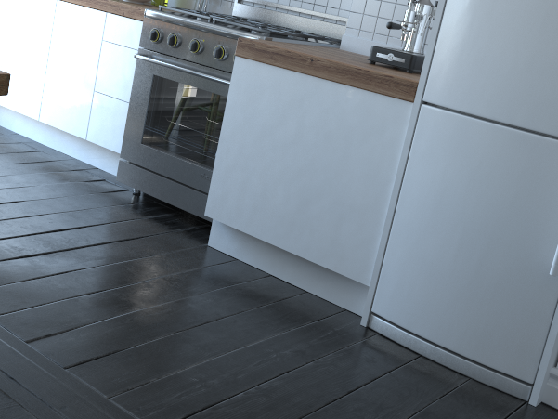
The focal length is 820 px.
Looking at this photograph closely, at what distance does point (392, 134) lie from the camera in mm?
2825

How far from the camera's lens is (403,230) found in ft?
9.27

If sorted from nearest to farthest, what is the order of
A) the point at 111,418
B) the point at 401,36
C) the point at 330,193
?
the point at 111,418 < the point at 330,193 < the point at 401,36

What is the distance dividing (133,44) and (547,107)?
2143mm

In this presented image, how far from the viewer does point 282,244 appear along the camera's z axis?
3.13m

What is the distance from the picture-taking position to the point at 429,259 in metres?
2.77

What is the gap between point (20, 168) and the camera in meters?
3.94

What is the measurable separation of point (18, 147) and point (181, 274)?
175 centimetres

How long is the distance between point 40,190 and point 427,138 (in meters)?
1.83

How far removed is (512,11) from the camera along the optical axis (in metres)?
2.52

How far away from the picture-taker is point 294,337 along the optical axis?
273 centimetres

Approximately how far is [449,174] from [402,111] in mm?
271

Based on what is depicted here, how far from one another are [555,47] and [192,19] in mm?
1642

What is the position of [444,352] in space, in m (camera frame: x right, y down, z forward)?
(0.53, 0.46, 2.77)

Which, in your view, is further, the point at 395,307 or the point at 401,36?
the point at 401,36

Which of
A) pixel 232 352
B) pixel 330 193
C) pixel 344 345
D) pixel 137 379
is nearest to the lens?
pixel 137 379

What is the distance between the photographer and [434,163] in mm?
2728

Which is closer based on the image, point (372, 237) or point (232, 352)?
point (232, 352)

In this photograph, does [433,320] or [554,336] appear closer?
[554,336]

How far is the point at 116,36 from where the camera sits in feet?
13.1

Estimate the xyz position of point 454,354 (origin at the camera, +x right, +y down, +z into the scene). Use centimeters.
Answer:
(56, 47, 276)

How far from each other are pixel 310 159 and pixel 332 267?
399 millimetres

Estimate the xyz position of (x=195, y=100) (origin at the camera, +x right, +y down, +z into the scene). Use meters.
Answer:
(-0.37, -0.48, 3.55)
